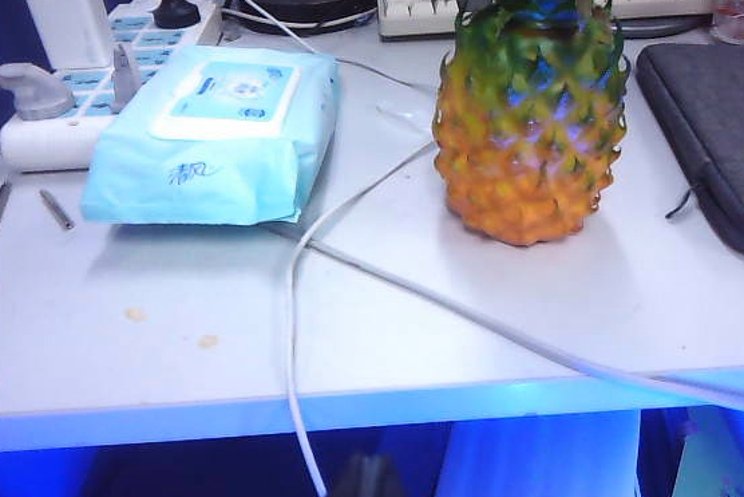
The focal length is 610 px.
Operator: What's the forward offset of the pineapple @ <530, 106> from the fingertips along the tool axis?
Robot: 21.0 centimetres
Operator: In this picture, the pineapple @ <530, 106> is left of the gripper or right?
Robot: right
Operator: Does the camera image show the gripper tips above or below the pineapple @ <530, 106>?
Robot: below
